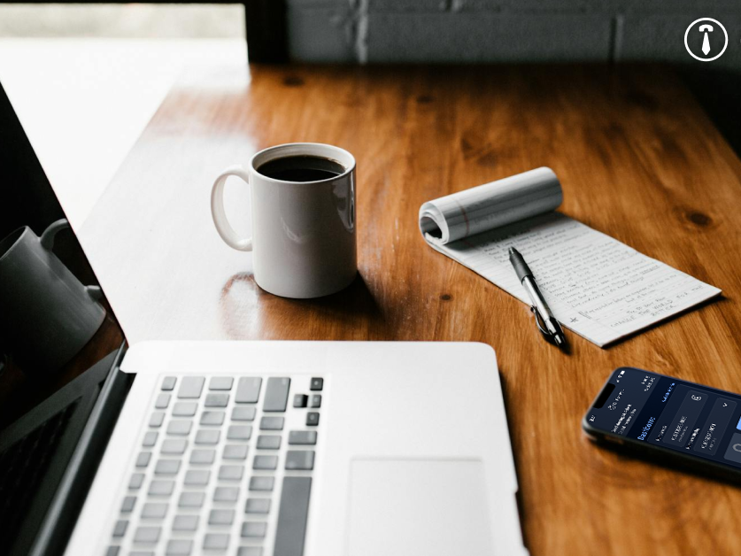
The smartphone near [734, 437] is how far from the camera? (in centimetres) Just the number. 50.3
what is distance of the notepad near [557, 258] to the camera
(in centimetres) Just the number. 66.0
